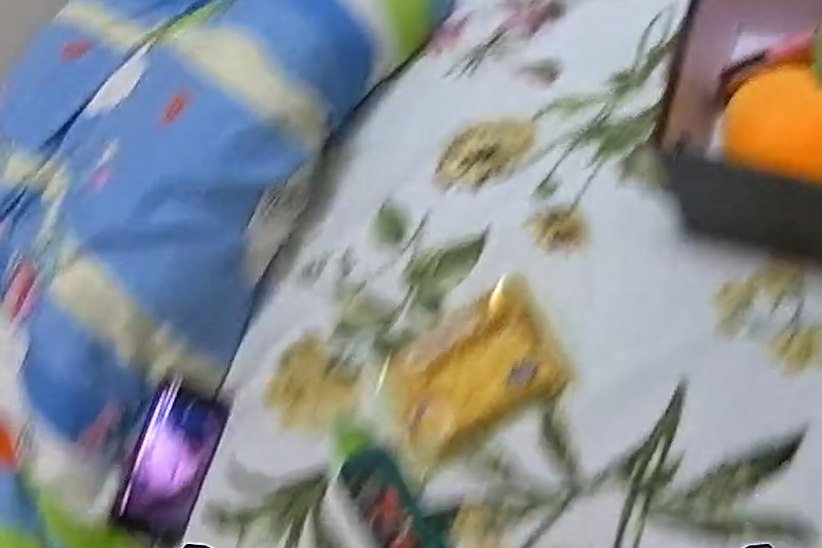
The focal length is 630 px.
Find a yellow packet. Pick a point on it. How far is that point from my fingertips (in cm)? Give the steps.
Where the fingertips would meet: pixel (479, 534), depth ≈ 13.1 cm
Yellow packet: pixel (476, 369), depth ≈ 45.5 cm
Forward = object depth - fingertip depth = 45.5 - 13.1 = 32.4 cm
Right of the fingertips ≈ -0.3 cm
Down from the fingertips ≈ -3.5 cm
Distance = sqrt(forward^2 + right^2 + down^2) = sqrt(32.4^2 + (-0.3)^2 + (-3.5)^2) = 32.6 cm
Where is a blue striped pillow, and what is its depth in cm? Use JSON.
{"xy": [147, 133], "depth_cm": 49.1}
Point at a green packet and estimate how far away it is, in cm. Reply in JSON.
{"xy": [388, 508], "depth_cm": 46.6}
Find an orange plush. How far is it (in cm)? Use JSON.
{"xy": [794, 128], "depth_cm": 31.2}
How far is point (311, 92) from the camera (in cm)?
50.4
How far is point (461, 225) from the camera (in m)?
0.510
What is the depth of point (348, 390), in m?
0.513
